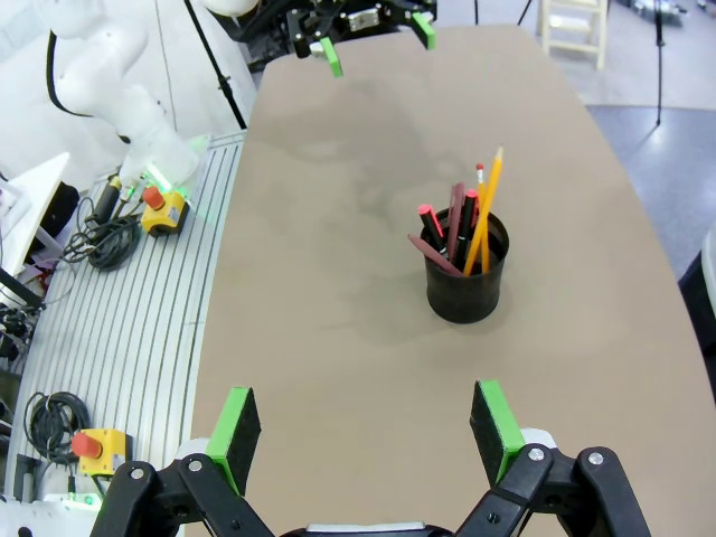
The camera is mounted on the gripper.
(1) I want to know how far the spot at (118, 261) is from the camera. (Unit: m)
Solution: ~0.78 metres
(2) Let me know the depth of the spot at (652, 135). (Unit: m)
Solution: ~1.73 metres
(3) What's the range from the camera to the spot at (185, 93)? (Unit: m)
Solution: ~1.80 metres
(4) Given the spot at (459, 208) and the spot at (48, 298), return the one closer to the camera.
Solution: the spot at (459, 208)
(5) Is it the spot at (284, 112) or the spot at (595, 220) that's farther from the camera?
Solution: the spot at (284, 112)
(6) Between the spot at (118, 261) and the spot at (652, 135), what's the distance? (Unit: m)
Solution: ~2.47 metres
